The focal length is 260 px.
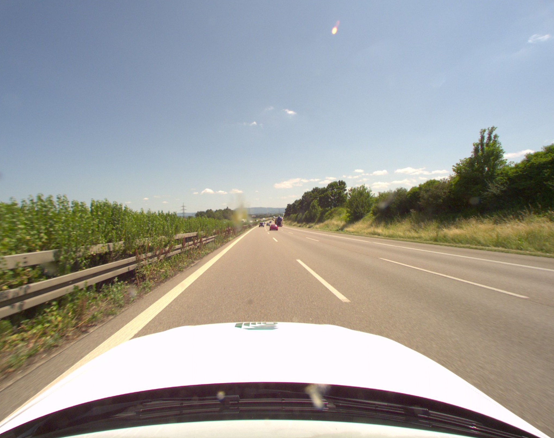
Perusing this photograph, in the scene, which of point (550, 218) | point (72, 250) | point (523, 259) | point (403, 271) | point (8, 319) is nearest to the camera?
point (8, 319)

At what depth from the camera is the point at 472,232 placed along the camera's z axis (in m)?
20.5

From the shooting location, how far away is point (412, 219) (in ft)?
106

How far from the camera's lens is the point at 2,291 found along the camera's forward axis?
2.90 meters

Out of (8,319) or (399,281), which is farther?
(399,281)

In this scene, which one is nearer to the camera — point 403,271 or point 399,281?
point 399,281

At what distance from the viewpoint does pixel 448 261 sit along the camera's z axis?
11.1 m

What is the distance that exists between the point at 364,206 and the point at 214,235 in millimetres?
36426

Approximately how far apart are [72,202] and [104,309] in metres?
2.15

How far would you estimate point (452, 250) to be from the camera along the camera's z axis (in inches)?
615

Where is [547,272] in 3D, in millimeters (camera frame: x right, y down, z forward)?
(7948, 1592, 8595)

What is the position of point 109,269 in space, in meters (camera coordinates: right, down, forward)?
(-3.60, 1.06, 5.28)

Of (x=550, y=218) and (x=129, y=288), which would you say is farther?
(x=550, y=218)

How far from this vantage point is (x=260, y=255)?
42.5ft

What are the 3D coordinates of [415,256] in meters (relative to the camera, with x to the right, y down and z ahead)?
(6.19, 1.69, 12.53)

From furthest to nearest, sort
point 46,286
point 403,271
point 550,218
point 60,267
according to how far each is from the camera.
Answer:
1. point 550,218
2. point 403,271
3. point 60,267
4. point 46,286

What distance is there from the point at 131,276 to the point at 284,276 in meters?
4.20

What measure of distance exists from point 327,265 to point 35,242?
26.5 feet

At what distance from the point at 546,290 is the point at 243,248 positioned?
12.6 meters

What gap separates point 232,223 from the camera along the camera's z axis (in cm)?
3359

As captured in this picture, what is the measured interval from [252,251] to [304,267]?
18.8ft

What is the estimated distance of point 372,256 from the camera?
12343 mm

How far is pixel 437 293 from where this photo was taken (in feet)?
19.7
